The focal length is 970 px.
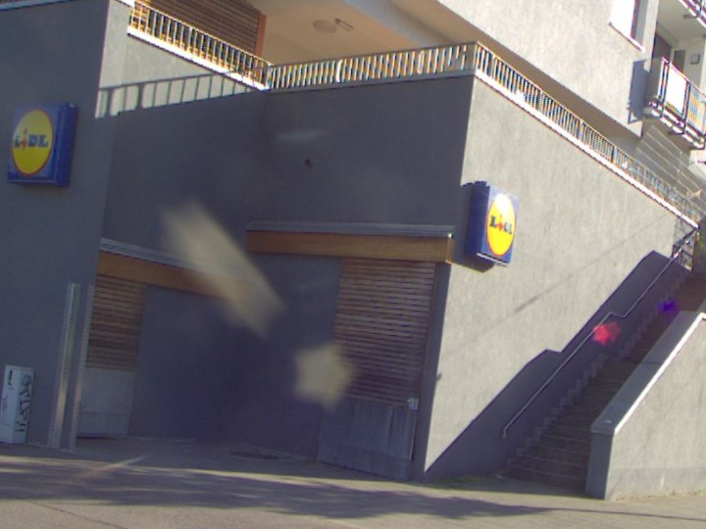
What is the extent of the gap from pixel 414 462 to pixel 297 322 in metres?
3.15

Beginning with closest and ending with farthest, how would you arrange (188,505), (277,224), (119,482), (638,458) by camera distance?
1. (188,505)
2. (119,482)
3. (638,458)
4. (277,224)

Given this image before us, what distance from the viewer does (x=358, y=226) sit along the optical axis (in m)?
14.5

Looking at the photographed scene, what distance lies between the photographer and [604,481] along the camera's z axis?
1377 cm

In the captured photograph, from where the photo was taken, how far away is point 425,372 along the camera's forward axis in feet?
43.4

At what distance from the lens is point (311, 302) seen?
590 inches

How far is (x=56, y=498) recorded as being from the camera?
30.2 ft

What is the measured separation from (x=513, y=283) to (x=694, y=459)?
5.38 metres

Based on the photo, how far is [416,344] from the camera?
1337 centimetres

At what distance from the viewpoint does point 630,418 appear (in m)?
14.3

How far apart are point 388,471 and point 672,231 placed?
1002cm

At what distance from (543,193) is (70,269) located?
717cm

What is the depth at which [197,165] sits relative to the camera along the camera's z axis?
15.1 metres

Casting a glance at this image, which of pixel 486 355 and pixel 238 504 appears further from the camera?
pixel 486 355

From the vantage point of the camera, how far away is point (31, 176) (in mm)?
12886

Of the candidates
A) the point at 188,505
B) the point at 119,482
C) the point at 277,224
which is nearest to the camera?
the point at 188,505

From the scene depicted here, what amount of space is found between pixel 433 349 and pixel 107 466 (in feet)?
14.9

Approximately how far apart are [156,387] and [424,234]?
15.2 feet

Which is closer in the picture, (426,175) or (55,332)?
(55,332)

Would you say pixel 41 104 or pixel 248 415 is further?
pixel 248 415

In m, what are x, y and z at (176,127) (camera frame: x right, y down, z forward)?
(-2.57, -1.90, 14.87)

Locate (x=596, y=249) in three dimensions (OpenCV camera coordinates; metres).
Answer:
(4.37, -0.26, 17.15)

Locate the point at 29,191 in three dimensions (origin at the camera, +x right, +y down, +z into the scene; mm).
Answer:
(-4183, -875, 13275)
